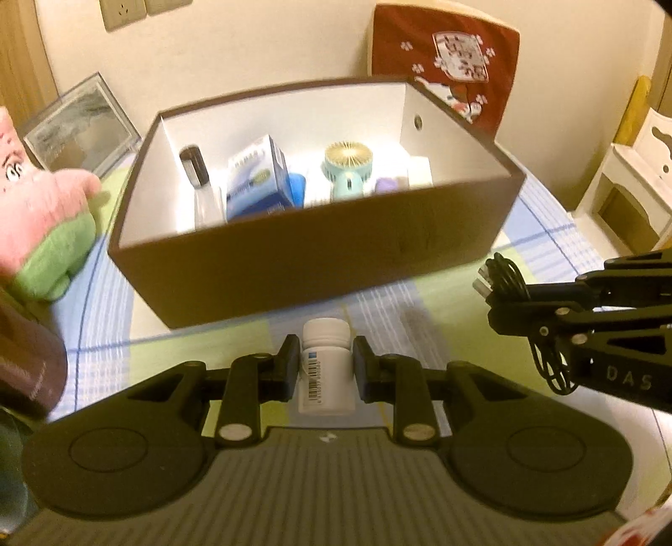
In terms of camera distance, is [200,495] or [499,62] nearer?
[200,495]

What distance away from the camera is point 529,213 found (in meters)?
0.373

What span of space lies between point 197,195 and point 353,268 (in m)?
0.209

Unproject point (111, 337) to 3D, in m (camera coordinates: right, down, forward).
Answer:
(-0.227, 0.075, 0.266)

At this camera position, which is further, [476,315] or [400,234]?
[476,315]

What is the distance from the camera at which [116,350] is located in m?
0.257

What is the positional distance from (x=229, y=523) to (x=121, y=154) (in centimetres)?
61.7

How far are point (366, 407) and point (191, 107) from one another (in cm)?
38.7

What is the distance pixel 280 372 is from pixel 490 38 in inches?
19.96

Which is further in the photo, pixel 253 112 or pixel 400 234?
pixel 253 112

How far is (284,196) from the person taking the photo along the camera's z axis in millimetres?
311

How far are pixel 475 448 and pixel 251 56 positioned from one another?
25.25 inches

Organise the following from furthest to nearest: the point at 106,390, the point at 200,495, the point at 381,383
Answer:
the point at 106,390, the point at 381,383, the point at 200,495

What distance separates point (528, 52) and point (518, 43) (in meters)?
0.445

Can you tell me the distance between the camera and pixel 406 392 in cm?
7.9

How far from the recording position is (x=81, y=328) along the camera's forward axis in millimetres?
268

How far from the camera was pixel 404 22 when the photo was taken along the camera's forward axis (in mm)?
344

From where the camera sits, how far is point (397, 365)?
0.099m

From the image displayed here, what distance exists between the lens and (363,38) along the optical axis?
51.0 cm

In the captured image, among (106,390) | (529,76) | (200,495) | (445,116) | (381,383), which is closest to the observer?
(200,495)

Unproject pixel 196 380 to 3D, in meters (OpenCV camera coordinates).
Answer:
(-0.039, 0.034, 0.082)

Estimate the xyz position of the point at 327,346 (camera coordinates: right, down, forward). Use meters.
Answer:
(0.000, 0.037, 0.142)

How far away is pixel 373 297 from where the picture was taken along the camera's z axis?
0.299m
